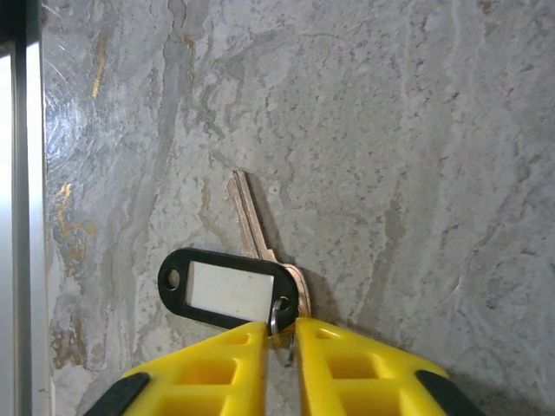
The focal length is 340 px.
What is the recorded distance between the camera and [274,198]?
0.346ft

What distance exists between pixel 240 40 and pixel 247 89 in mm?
19

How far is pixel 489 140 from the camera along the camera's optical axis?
88mm

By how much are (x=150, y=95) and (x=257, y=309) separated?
87 mm

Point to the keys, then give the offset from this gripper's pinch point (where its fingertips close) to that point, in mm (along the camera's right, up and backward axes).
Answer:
(230,290), offset (-16, 10, -13)

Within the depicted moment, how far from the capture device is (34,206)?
0.459 ft

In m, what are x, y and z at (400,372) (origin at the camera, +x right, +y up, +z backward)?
(0.023, -0.031, -0.063)

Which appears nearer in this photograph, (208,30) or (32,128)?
(208,30)

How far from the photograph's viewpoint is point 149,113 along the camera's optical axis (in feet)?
0.411

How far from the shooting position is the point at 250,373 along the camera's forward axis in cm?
6.5

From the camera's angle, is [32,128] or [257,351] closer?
[257,351]

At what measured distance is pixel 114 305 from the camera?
0.120 meters

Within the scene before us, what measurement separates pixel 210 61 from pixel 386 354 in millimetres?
107

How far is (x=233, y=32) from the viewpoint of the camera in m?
0.118

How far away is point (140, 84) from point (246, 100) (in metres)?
0.046

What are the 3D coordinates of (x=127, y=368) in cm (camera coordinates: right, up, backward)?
(-5.2, -5.5, -11.5)

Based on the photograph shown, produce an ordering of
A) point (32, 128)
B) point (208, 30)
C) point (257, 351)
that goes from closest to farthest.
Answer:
point (257, 351) → point (208, 30) → point (32, 128)

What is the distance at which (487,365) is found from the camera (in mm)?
83
